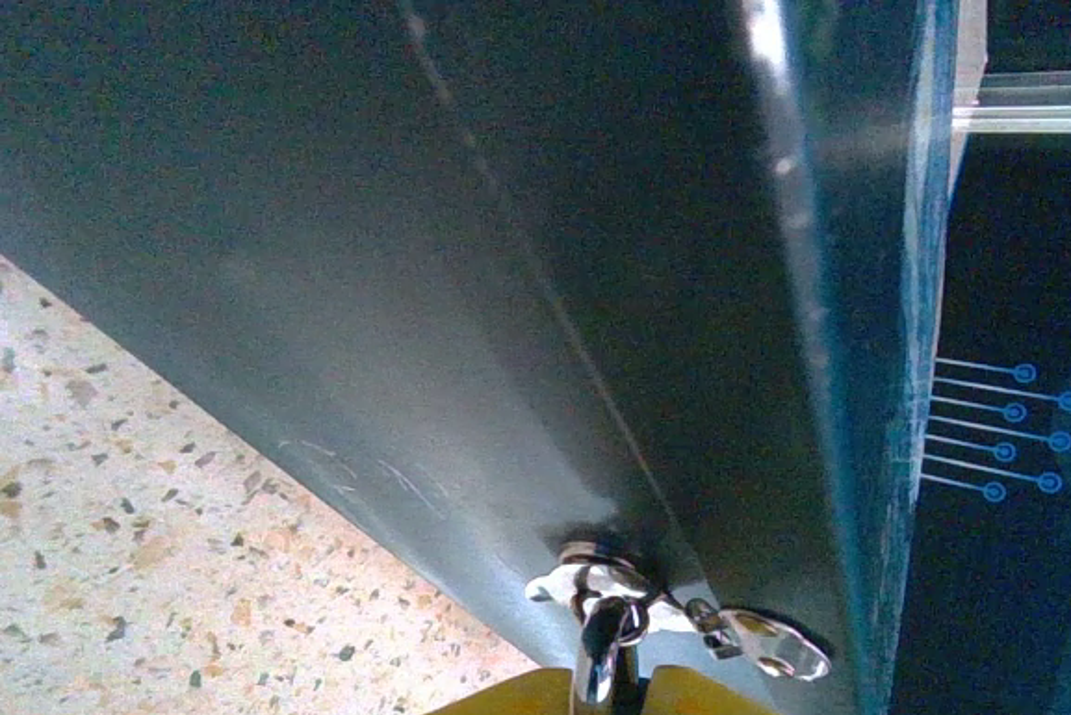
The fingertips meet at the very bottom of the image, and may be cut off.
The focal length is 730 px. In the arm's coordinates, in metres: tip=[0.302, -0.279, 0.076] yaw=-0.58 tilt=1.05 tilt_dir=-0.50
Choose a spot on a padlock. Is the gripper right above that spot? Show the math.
Padlock: at (594, 697)
Where the gripper would land: (280, 569)
Offset right in the image: about -0.012 m (measured in the arm's xy plane; from this camera angle, the point appears right of the landing spot)
Offset up in the image: about 0.014 m (measured in the arm's xy plane; from this camera angle, the point appears below the landing spot)
Image right, in the arm's axes = (cos(yaw), sin(yaw)) = (cos(-0.58), sin(-0.58)) = (0.836, -0.548)
Image up, in the arm's axes = (-sin(yaw), cos(yaw)) = (0.548, 0.836)
Move = offset right * image right + offset up * image up = -0.012 * (0.836, -0.548) + 0.014 * (0.548, 0.836) = (-0.002, 0.018) m
Goal = tip + move = (0.302, -0.279) + (-0.002, 0.018) = (0.300, -0.261) m
Distance to move = sqrt((-0.002)^2 + 0.018^2) = 0.018 m
Lined up (within 0.02 m)? 0.018 < 0.02, so yes
